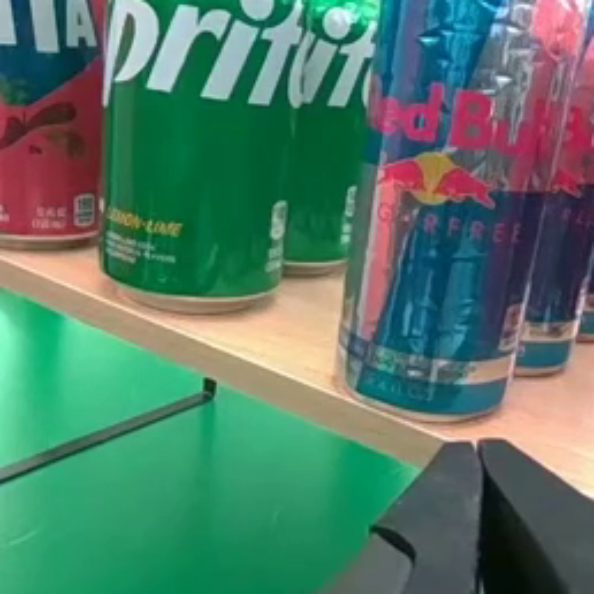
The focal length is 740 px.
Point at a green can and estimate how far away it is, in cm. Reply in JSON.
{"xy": [203, 58], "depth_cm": 23.0}
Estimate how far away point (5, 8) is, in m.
0.272
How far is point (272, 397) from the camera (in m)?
0.236
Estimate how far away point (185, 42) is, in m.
0.227
